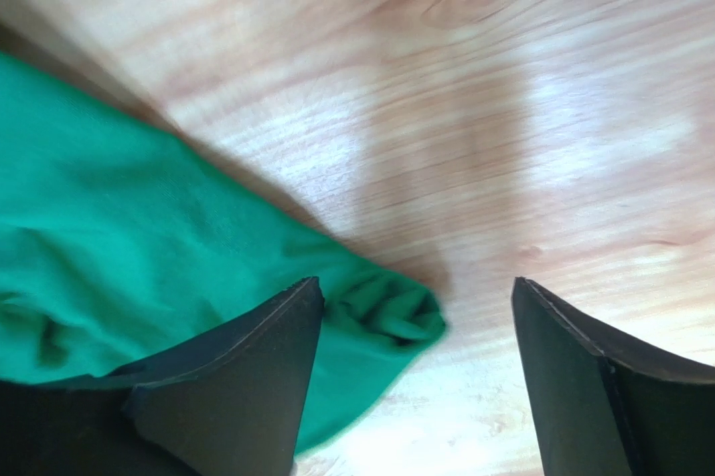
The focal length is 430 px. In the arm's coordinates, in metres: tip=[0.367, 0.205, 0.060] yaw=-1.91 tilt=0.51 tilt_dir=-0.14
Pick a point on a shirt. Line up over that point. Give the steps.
Shirt: at (392, 311)
Spot straight below the gripper: (428, 244)
Gap right in the image: about -0.015 m
Gap up in the image: about -0.027 m
Image right, in the arm's axes = (cos(yaw), sin(yaw)) = (cos(-1.91), sin(-1.91)) = (-0.333, -0.943)
Image up, in the arm's axes = (-sin(yaw), cos(yaw)) = (0.943, -0.333)
Move = gap right * image right + gap up * image up = -0.015 * (-0.333, -0.943) + (-0.027) * (0.943, -0.333) = (-0.020, 0.023) m
Target = tip + move = (0.367, 0.205) + (-0.020, 0.023) = (0.347, 0.228) m
Distance to move = sqrt((-0.020)^2 + 0.023^2) = 0.030 m
Lined up before the move (within 0.02 m)? 0.030 >= 0.02, so no
